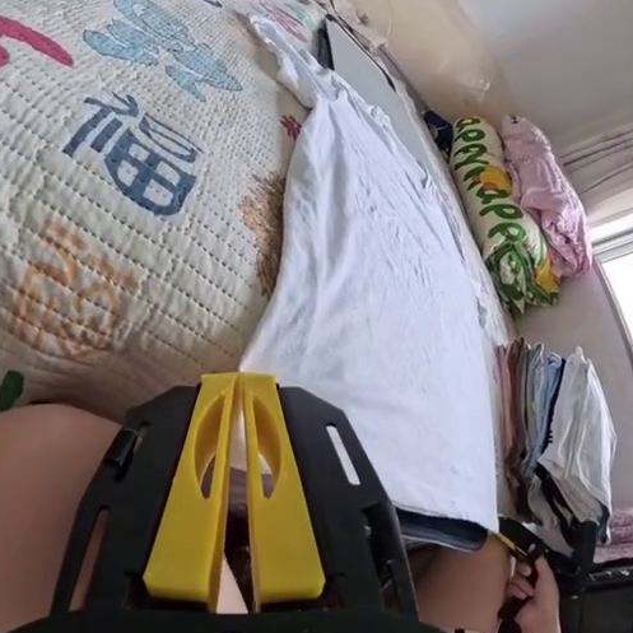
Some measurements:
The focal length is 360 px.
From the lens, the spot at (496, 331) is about 148 cm away.
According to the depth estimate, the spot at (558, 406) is 107 cm from the camera.
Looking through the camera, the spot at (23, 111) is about 18 cm away.
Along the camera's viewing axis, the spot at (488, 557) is 73 cm out.
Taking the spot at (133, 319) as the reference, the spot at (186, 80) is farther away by 13 cm.
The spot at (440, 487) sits 46 cm from the camera.
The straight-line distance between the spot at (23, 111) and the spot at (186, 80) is 24 cm.
